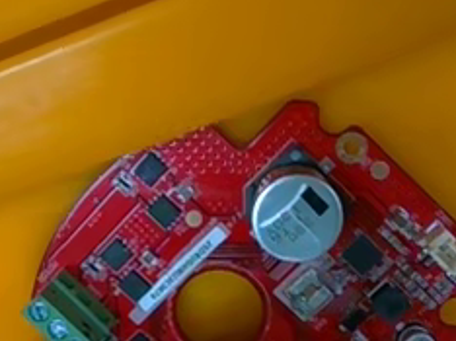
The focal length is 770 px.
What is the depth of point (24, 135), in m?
0.089
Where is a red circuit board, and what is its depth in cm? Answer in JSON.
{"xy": [209, 186], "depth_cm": 15.3}
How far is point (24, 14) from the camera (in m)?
0.084
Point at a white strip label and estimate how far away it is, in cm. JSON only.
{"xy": [190, 260], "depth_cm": 15.7}
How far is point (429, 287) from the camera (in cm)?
15.2
